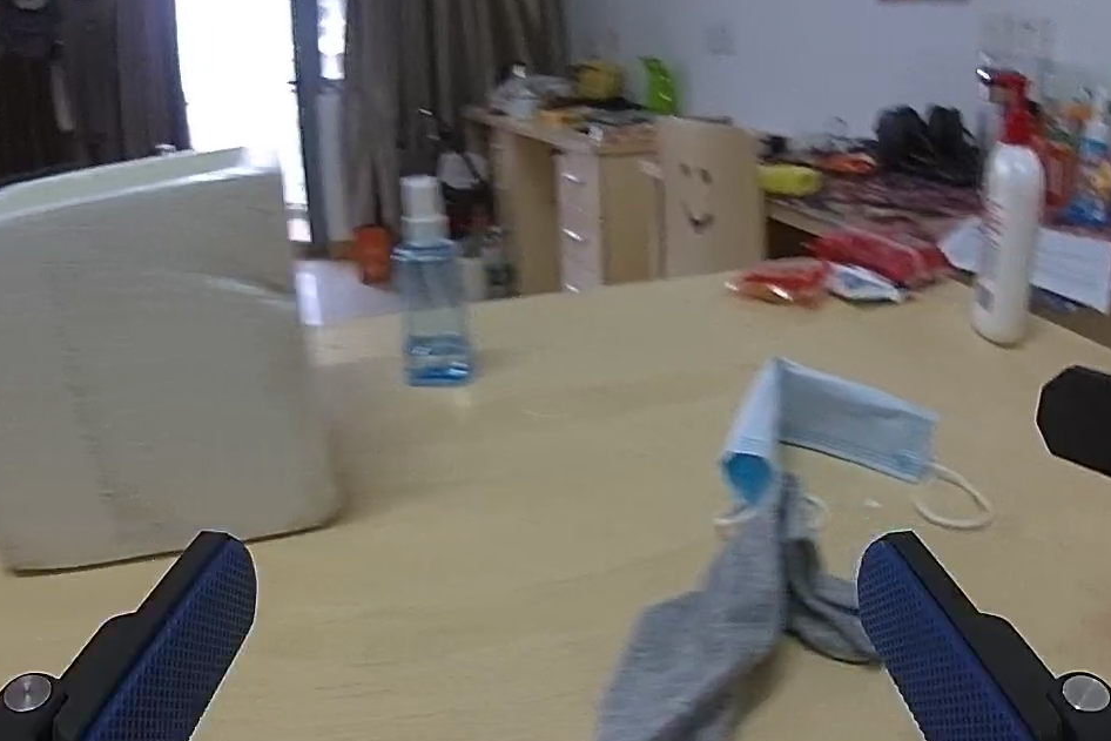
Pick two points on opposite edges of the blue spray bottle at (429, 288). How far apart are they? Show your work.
Physical size: about 13.0 cm
Edge pixels: (413, 175), (444, 386)
Size in pixels = sqrt((444 - 413)^2 + (386 - 175)^2) = 213 px
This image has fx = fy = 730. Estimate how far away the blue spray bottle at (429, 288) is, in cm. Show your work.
Distance = focal length * physical size / size in pixels = 730 * 13.0 / 213 = 44.6 cm
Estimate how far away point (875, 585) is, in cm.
9.9
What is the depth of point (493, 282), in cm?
281.5
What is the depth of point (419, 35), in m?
3.31
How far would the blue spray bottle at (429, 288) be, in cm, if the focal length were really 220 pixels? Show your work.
Distance = focal length * physical size / size in pixels = 220 * 13.0 / 213 = 13.4 cm
